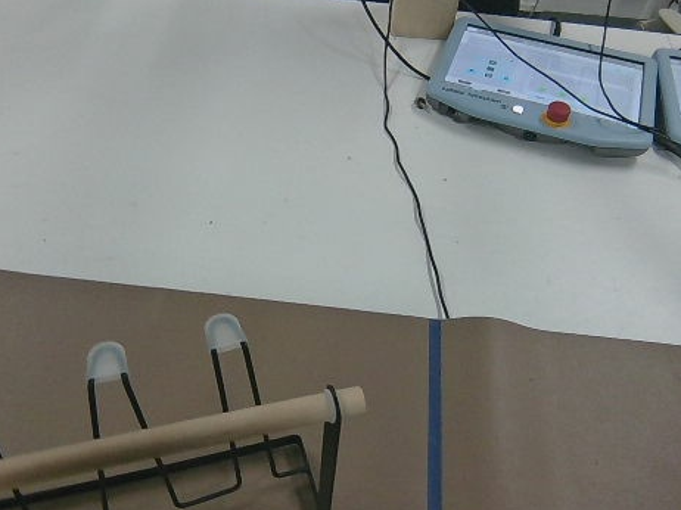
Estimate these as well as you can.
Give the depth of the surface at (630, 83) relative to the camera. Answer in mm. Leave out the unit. 966
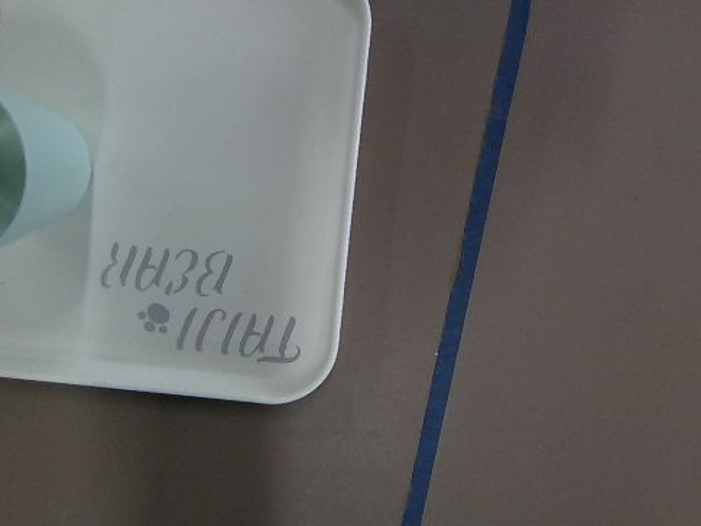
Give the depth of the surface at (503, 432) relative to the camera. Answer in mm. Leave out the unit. 357
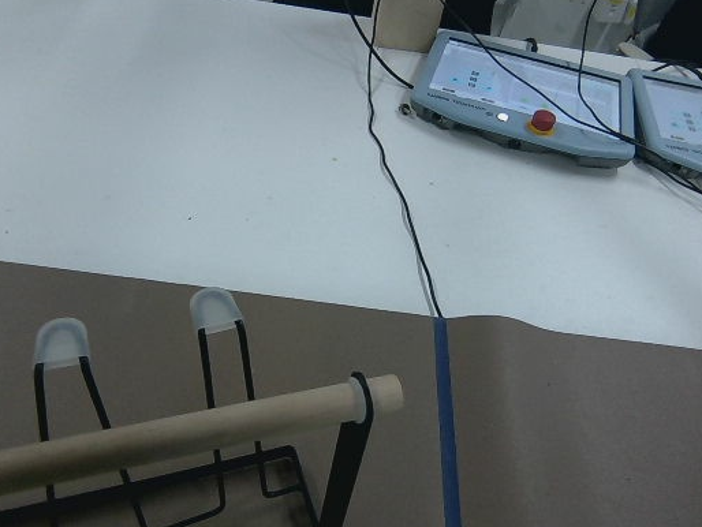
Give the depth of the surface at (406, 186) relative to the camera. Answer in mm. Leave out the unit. 767
